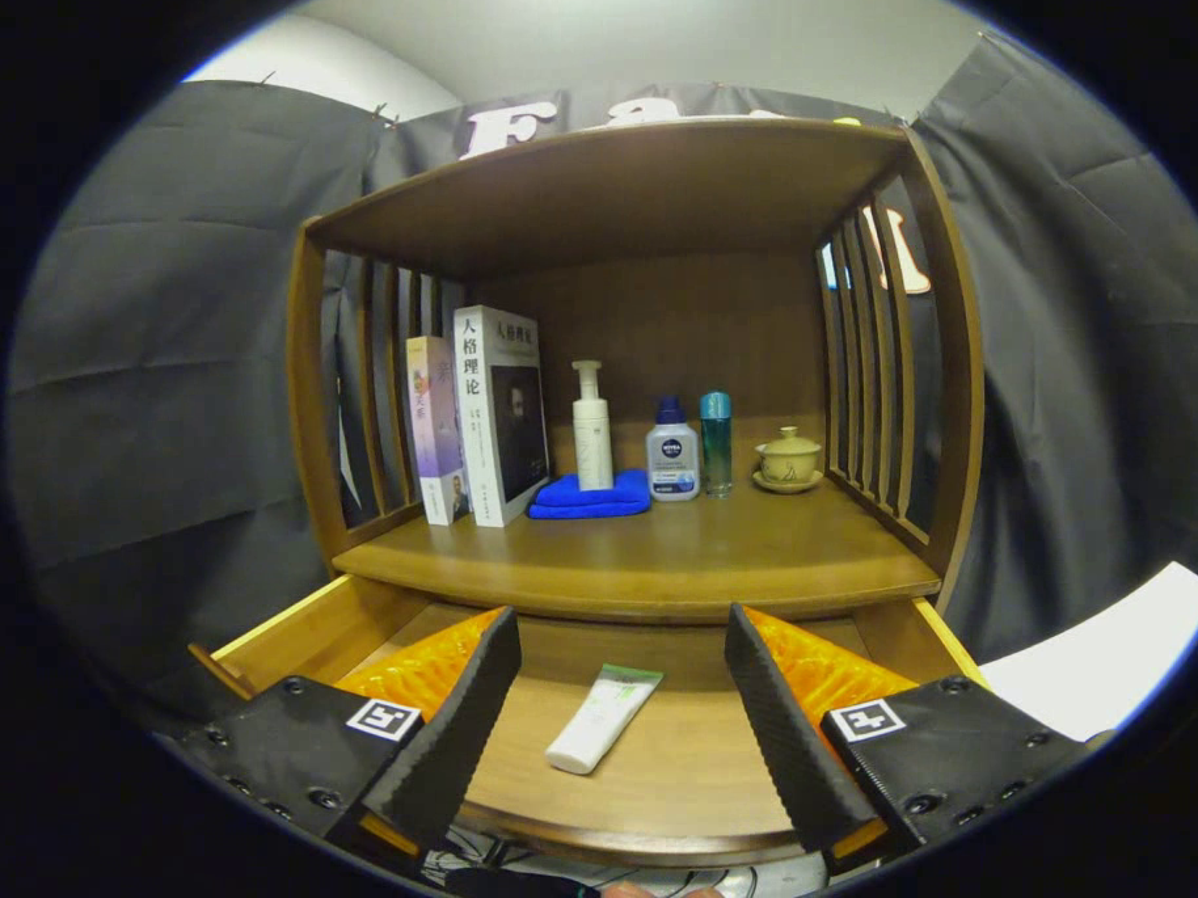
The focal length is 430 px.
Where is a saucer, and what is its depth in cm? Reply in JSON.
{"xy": [772, 487], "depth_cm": 51.2}
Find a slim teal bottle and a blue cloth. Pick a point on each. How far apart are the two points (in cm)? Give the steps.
Slim teal bottle: pixel (713, 404), depth ≈ 50.2 cm
Blue cloth: pixel (562, 500), depth ≈ 47.5 cm
Gap in the image plane ≈ 21.5 cm
Depth gap = 50.2 - 47.5 = 2.7 cm
Distance = sqrt(gap in the image plane^2 + depth gap^2) = sqrt(21.5^2 + 2.7^2) = 21.7 cm
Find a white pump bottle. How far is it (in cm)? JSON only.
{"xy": [591, 430], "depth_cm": 52.2}
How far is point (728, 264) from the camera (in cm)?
56.7
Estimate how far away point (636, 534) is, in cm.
41.2
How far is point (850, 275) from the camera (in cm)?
41.8
